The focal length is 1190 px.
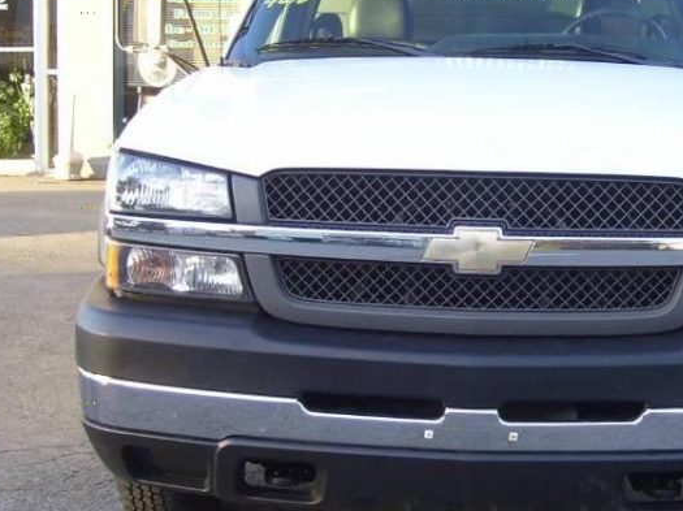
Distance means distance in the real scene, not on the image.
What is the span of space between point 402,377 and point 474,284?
321 mm

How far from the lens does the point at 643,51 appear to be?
4233 mm

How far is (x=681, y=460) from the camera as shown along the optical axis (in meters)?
2.93

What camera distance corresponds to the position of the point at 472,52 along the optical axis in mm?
4140

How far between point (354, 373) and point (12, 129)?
1129 centimetres

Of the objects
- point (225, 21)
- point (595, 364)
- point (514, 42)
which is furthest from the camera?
point (225, 21)

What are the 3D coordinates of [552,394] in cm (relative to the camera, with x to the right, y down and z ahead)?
(52, 34, 292)

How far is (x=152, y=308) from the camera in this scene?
3.21m

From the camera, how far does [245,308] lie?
316 cm

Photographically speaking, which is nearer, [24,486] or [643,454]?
[643,454]

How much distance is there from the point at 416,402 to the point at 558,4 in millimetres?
2138

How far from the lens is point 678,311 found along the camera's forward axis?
3.02 m

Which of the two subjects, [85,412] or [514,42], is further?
[514,42]

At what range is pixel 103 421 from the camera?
127 inches

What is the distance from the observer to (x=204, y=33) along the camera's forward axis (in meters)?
10.7

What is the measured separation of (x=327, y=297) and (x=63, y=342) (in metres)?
3.63

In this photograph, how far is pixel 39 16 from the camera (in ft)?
43.2

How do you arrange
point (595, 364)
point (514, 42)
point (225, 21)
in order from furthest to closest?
point (225, 21) → point (514, 42) → point (595, 364)

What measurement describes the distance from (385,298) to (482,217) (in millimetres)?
327

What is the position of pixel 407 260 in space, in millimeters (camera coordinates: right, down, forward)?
(170, 13, 3053)

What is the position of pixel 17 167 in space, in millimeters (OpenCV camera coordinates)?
(-3555, -981, 13476)

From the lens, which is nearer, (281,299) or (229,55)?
(281,299)

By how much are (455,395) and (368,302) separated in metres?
0.35
